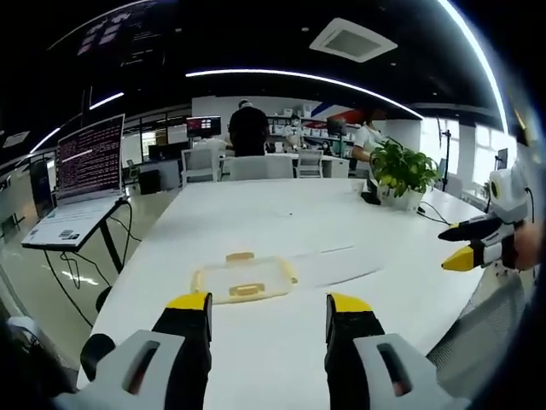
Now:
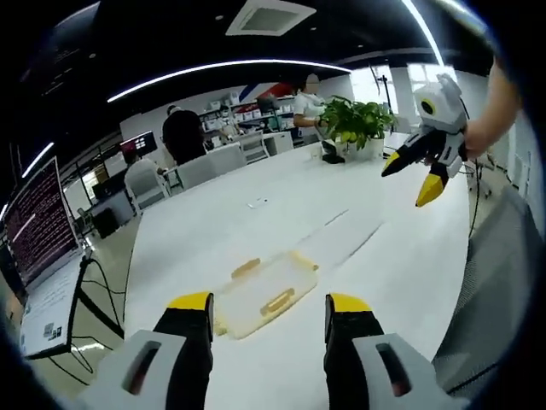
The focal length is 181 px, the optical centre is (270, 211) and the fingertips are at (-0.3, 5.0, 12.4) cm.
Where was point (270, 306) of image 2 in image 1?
[238, 289]
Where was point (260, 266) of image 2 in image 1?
[251, 260]
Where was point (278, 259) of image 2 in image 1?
[268, 262]
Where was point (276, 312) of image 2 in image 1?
[242, 297]
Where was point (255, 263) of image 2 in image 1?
[249, 256]
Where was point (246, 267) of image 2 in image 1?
[240, 256]
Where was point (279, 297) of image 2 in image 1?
[248, 286]
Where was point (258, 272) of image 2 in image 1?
[246, 265]
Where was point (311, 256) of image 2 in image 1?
[298, 271]
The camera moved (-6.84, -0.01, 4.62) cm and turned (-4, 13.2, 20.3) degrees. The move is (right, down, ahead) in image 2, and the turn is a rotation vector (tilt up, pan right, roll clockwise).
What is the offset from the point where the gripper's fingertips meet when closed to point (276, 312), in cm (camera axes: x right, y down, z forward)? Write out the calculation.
Match in image 1: (242, 297)
Lens distortion: large, but it mostly cancels out here
Without the rotation = (242, 297) rotated by (4, -13.2, -20.3) degrees = (230, 297)
Shift in x = 230 - 276 = -46 px
Pixels from centre = 230 - 270 = -40 px
Depth = (focal length × move right - pixels from centre × move ahead) / shift = (181 × (-6.84) - (-40) × 4.62) / (-46) = (-1238.04 - (-184.8)) / (-46) = -1053.24 / (-46) = 22.9 cm
Right of the camera ≈ 1.0 cm
Down from the camera ≈ 14.2 cm
Offset = (right, down, depth) - fingertips = (1.0, 14.2, 22.9) - (-0.3, 5.0, 12.4) = (1.3, 9.2, 10.5) cm
Between the fingers? no
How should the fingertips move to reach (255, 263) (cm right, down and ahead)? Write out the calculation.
Match in image 1: (249, 256)
Lens distortion: small
Without the rotation = (249, 256) rotated by (4, -13.2, -20.3) degrees = (222, 257)
Shift in x = 222 - 255 = -33 px
Pixels from centre = 222 - 270 = -48 px
Depth = (focal length × move right - pixels from centre × move ahead) / shift = (181 × (-6.84) - (-48) × 4.62) / (-33) = (-1238.04 - (-221.76)) / (-33) = -1016.28 / (-33) = 30.8 cm
Right of the camera ≈ -2.6 cm
Down from the camera ≈ 9.1 cm
Offset = (right, down, depth) - fingertips = (-2.6, 9.1, 30.8) - (-0.3, 5.0, 12.4) = (-2.3, 4.1, 18.4) cm
Between the fingers? no
